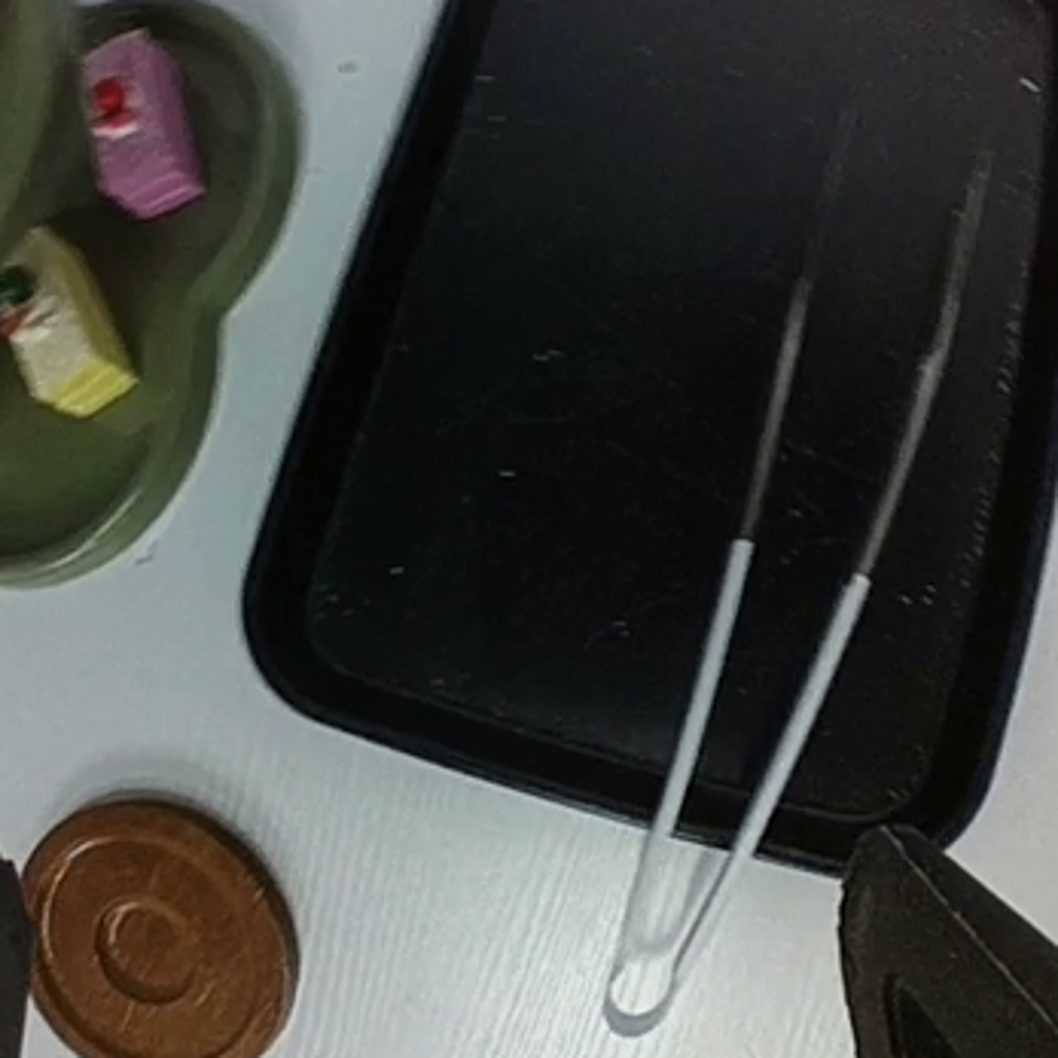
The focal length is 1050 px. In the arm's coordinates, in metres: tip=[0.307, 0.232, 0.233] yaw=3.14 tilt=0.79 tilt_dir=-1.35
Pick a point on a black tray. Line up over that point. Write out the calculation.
Black tray: pixel (513, 480)
Where the gripper would land: (601, 757)
Gap right in the image: about -0.025 m
Gap up in the image: about 0.091 m
Image right, in the arm's axes = (cos(yaw), sin(yaw)) = (cos(3.14), sin(3.14)) = (-1.000, 0.002)
Image up, in the arm's axes = (-sin(yaw), cos(yaw)) = (-0.002, -1.000)
Move = gap right * image right + gap up * image up = -0.025 * (-1.000, 0.002) + 0.091 * (-0.002, -1.000) = (0.025, -0.091) m
Goal = tip + move = (0.307, 0.232) + (0.025, -0.091) = (0.332, 0.141) m
Length of the move = sqrt(0.025^2 + (-0.091)^2) = 0.094 m
Lined up before the move (within 0.02 m)? 0.094 >= 0.02, so no
